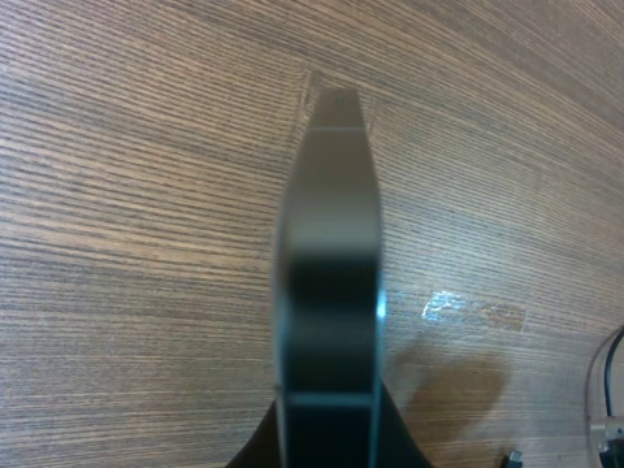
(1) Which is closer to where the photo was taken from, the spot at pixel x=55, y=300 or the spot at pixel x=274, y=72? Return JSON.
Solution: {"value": "spot at pixel x=55, y=300"}
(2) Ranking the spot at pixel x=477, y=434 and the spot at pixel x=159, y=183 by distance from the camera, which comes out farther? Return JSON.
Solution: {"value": "spot at pixel x=477, y=434"}
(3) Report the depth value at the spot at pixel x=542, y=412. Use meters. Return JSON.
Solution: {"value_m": 0.294}
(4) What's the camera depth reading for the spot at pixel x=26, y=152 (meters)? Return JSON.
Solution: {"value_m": 0.151}
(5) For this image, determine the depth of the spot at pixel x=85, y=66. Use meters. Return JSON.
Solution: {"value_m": 0.155}
